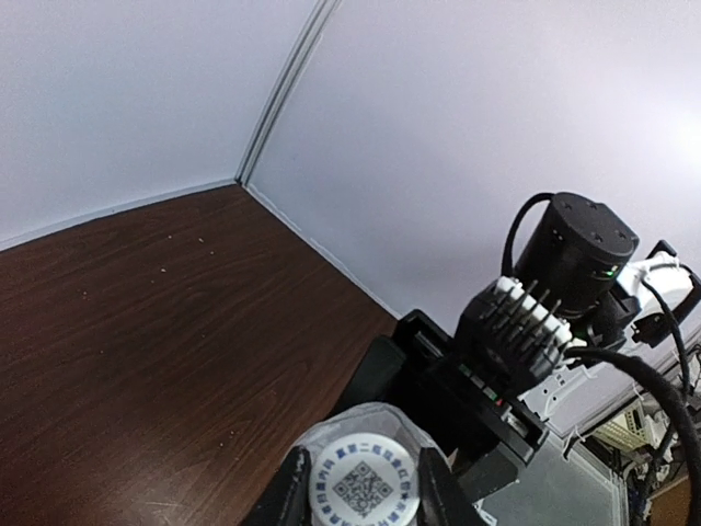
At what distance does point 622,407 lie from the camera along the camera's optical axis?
0.625 metres

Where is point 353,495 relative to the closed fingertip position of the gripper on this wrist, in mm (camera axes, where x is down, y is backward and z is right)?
(-1, 18, -3)

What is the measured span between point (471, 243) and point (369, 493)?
0.659m

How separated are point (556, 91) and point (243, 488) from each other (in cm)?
75.8

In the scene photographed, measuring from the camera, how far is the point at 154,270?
1.705 ft

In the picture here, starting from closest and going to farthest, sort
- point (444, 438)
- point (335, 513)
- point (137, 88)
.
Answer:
point (335, 513)
point (444, 438)
point (137, 88)

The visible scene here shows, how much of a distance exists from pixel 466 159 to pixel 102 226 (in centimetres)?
65.9

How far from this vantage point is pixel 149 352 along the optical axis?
42.0 cm

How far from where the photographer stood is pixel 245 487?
362 millimetres

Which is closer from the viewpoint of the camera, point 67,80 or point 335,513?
point 335,513

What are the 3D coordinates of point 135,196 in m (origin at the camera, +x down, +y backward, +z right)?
(-0.147, -0.601, -0.427)

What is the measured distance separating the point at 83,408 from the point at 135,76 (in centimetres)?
46.9

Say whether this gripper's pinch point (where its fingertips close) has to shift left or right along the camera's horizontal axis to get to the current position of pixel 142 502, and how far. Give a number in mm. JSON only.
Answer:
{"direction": "left", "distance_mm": 227}

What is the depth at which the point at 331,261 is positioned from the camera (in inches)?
31.60

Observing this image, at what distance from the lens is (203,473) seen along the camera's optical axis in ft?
1.139

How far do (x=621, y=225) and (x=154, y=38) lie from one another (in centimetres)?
61.2

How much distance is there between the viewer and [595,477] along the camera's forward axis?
2.199 feet

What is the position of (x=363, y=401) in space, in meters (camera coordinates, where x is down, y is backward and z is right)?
(0.058, -0.163, 0.001)

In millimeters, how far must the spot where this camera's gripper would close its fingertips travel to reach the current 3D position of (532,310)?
71

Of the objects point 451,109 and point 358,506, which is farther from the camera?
point 451,109

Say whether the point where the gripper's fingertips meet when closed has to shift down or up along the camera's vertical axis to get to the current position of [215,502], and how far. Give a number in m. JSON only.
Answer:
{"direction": "down", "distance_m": 0.196}

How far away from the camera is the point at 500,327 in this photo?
113 mm

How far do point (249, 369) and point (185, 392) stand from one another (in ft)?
0.331

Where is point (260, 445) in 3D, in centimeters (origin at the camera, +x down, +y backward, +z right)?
(21.2, -41.2, -12.4)

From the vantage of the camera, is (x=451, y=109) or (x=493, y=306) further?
(x=451, y=109)

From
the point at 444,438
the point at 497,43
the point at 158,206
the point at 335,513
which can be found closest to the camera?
the point at 335,513

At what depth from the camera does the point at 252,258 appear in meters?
0.664
